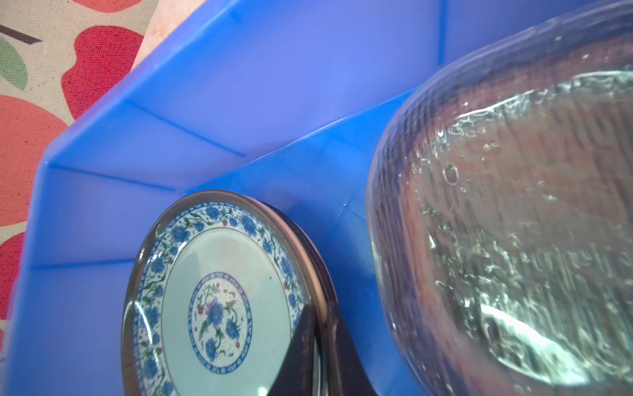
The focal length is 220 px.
Measured point to point, the blue-white patterned plate at [219, 301] and the point at [410, 131] are 5.6 in apart.
Of the point at [123, 251] and the blue-white patterned plate at [219, 301], the one sitting further away is the point at [123, 251].
Comparing the point at [338, 143] and the point at [414, 143], the smaller distance from the camera belongs to the point at [414, 143].
As far as I can tell, the point at [373, 190] is 4.1 in from the camera.
From the viewpoint of this photo, the point at [253, 62] is 4.1 in away.
The point at [414, 143] and the point at [123, 251] are 8.5 in apart.
The estimated distance from the point at [338, 143] to the point at [84, 310] is 7.7 in.
